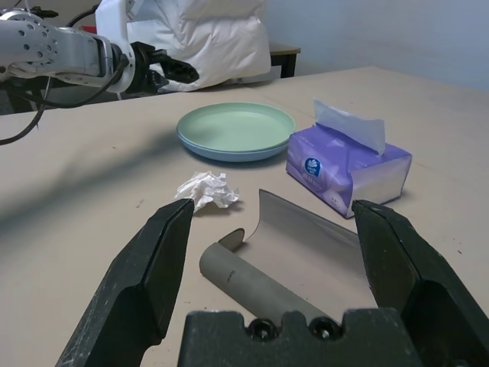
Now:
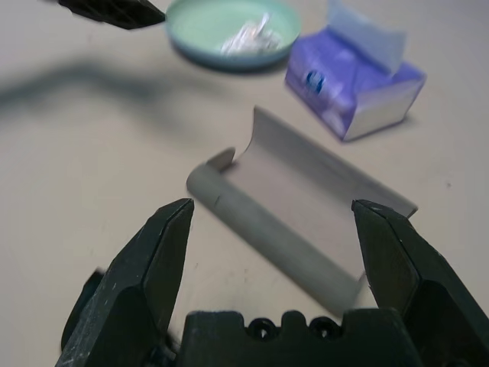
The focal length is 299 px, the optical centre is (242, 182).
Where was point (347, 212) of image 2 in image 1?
[360, 283]
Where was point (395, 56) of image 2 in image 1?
[379, 140]
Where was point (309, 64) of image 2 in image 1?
[305, 153]
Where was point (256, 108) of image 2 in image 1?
[261, 190]
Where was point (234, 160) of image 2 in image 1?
[245, 240]
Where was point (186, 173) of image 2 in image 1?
[200, 254]
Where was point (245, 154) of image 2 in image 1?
[255, 234]
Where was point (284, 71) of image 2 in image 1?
[284, 162]
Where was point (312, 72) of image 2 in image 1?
[309, 159]
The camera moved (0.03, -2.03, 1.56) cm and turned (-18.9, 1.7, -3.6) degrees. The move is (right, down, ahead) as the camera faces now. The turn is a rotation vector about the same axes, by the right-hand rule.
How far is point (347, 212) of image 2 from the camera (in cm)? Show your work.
Same point in image 1: (360, 283)
Lens distortion: small
Corrected for the turn = (360, 283) rotated by (18.9, -1.7, 3.6) degrees = (340, 187)
Shift in y = 187 - 212 = -25 px
Pixels from centre = 187 - 182 = 5 px
Depth = (focal length · move down - pixels from centre · move ahead) / shift = (299 · (-2.03) - 5 · 1.56) / (-25) = (-606.97 - 7.8) / (-25) = -614.77 / (-25) = 24.6 cm
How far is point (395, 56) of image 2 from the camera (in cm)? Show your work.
Same point in image 1: (379, 140)
Lens distortion: small
Corrected for the turn = (379, 140) rotated by (18.9, -1.7, 3.6) degrees = (388, 42)
Shift in y = 42 - 56 = -14 px
Pixels from centre = 42 - 182 = -140 px
Depth = (focal length · move down - pixels from centre · move ahead) / shift = (299 · (-2.03) - (-140) · 1.56) / (-14) = (-606.97 - (-218.4)) / (-14) = -388.57 / (-14) = 27.8 cm
